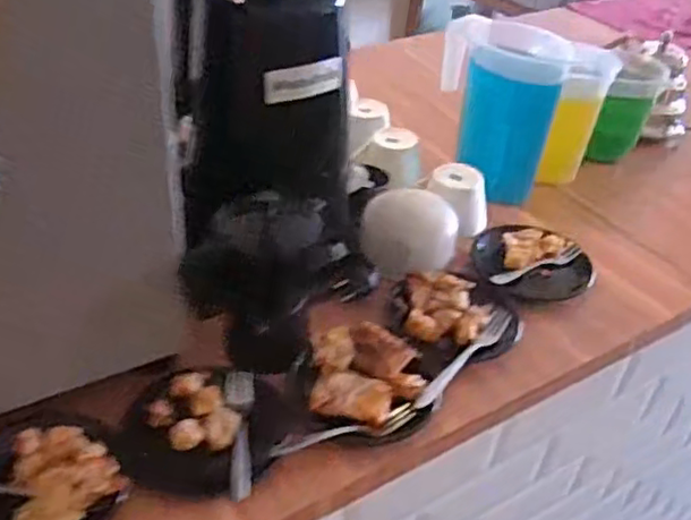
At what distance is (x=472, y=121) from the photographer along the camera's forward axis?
3.096 feet

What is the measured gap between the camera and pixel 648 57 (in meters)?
1.086

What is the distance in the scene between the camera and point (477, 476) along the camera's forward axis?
2.561ft

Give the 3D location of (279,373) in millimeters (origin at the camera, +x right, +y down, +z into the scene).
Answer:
(-65, 110, 696)

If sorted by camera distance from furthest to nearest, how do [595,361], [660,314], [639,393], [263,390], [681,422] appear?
[681,422]
[639,393]
[660,314]
[595,361]
[263,390]

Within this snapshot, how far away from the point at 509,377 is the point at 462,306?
91 millimetres

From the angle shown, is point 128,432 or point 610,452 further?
point 610,452

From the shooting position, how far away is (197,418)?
2.076ft

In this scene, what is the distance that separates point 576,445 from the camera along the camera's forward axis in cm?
90.6

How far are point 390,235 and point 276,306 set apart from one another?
0.193 meters

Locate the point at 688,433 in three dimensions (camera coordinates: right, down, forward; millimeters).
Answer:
(552, 280, 1166)

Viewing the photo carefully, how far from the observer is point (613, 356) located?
78.8cm

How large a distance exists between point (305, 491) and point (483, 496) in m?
0.309

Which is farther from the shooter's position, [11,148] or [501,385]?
[501,385]

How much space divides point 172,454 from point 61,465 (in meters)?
0.093

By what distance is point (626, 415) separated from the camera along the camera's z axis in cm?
94.8

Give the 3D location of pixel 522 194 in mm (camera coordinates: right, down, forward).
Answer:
(239, -88, 975)

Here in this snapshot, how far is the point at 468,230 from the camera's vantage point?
0.898 meters

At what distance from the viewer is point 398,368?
0.691 metres

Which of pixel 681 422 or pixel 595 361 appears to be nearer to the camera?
pixel 595 361

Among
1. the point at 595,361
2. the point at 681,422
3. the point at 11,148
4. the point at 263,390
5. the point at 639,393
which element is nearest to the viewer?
the point at 11,148

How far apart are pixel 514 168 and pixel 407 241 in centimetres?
22.9

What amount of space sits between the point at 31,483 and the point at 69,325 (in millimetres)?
156
